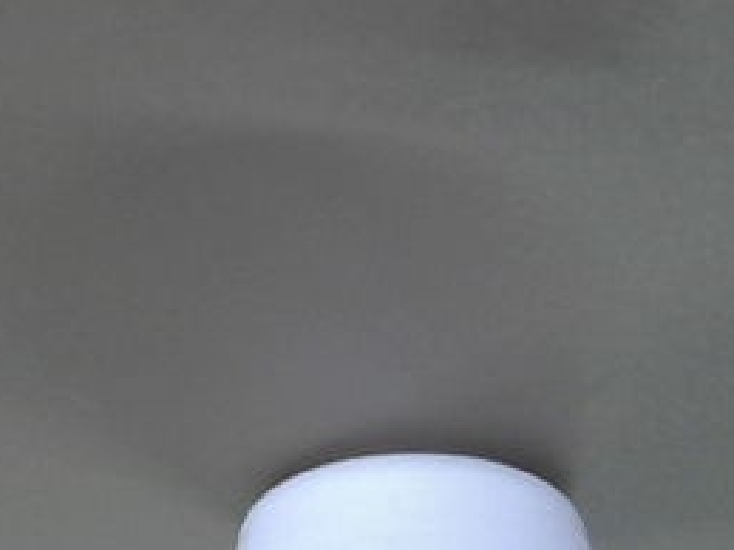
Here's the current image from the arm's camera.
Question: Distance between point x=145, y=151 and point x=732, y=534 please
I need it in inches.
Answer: About 5.5 in, straight-line.

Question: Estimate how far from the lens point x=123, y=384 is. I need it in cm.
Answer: The camera is 18.8 cm from point x=123, y=384.

